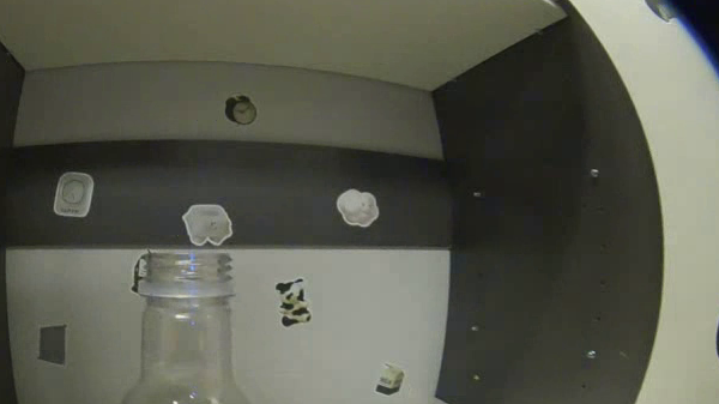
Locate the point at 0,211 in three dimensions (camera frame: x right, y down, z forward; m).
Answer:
(-0.305, -0.006, 0.226)

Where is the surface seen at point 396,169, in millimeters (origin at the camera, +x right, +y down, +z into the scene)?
(43, -41, 429)

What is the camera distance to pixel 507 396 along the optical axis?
0.315m

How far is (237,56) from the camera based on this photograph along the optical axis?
36.6cm

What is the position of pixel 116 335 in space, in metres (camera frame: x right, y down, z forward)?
(-0.206, 0.131, 0.263)

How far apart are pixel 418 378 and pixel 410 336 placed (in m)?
0.062

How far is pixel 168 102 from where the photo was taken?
33.0cm

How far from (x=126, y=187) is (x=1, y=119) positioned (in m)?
0.147

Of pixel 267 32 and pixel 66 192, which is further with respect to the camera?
pixel 267 32

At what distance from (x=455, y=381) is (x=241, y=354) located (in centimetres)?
25.0

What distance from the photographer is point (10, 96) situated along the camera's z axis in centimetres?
23.9

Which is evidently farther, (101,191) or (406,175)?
(406,175)

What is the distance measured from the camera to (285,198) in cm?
36.2

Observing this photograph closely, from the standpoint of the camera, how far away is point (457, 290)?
0.424m

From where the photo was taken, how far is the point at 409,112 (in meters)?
0.460

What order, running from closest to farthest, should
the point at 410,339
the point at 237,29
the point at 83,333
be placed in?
1. the point at 83,333
2. the point at 237,29
3. the point at 410,339

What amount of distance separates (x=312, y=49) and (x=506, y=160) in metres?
0.226

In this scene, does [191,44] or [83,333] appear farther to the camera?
[191,44]

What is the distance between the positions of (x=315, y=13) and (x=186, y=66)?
5.90 inches

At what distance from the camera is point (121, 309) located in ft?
0.886

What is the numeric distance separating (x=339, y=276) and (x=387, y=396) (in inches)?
6.63

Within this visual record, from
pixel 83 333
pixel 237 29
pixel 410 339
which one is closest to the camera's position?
pixel 83 333

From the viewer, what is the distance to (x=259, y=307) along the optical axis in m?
0.330
